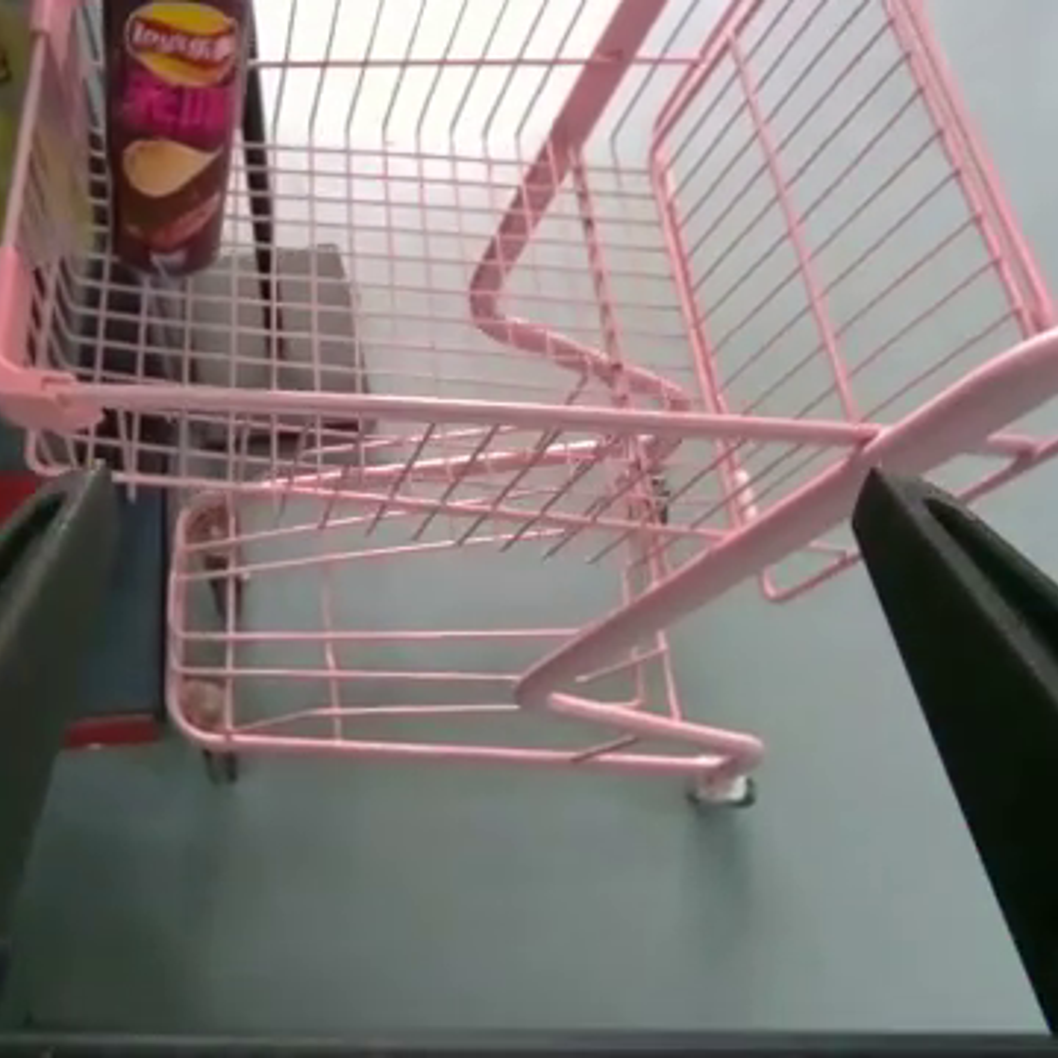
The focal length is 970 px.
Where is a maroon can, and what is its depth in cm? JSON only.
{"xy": [160, 116], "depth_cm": 47.8}
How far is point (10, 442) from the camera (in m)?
0.634
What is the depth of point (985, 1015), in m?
1.039
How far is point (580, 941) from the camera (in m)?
1.051
